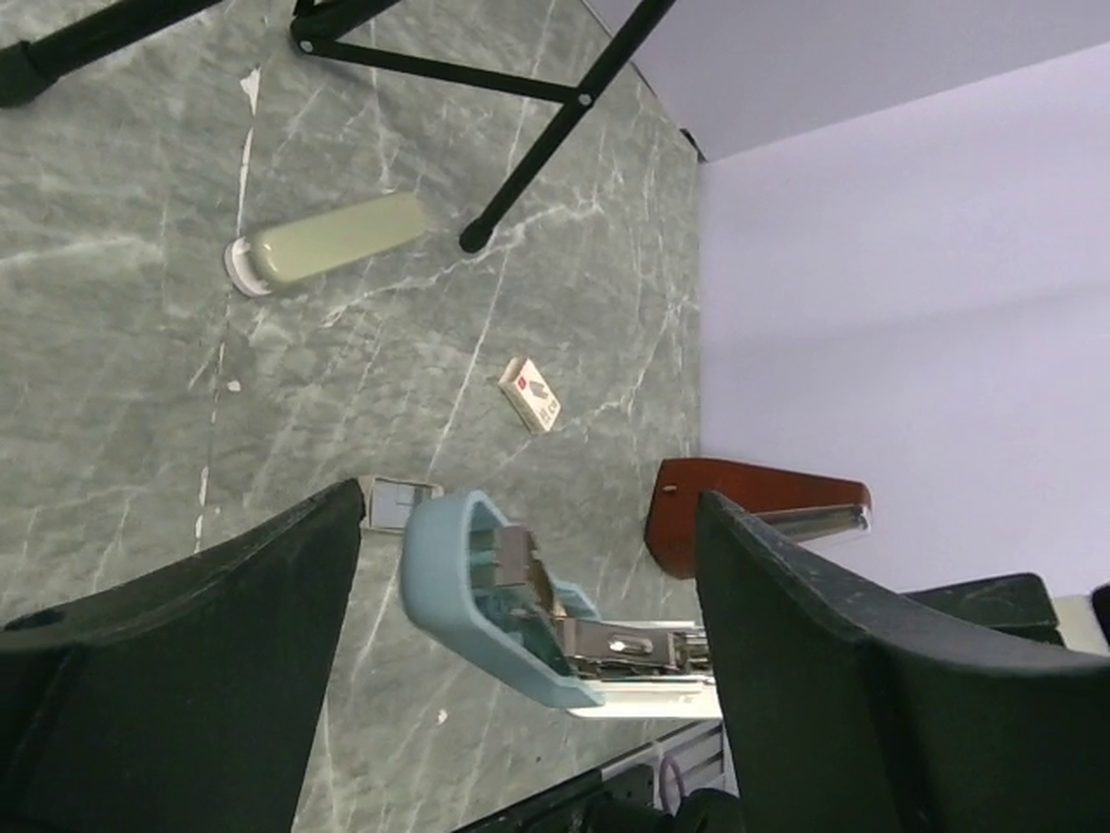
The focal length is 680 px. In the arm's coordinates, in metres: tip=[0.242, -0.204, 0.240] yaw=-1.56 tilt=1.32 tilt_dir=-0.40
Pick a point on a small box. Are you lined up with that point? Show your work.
Small box: at (522, 382)
Where the gripper would land if lowered straight down: (59, 523)
Error right in the picture ≈ 0.278 m
Error up in the picture ≈ 0.120 m
Picture right, in the arm's axes = (cos(yaw), sin(yaw)) = (cos(-1.56), sin(-1.56)) = (0.011, -1.000)
Picture up, in the arm's axes = (-sin(yaw), cos(yaw)) = (1.000, 0.011)
Move = error right · picture right + error up · picture up = 0.278 · (0.011, -1.000) + 0.120 · (1.000, 0.011) = (0.123, -0.277) m
New position = tip + move = (0.242, -0.204) + (0.123, -0.277) = (0.365, -0.481) m
Length of the move = √(0.123² + (-0.277)²) = 0.303 m
Lined up (within 0.02 m)? 0.303 ≥ 0.02, so no
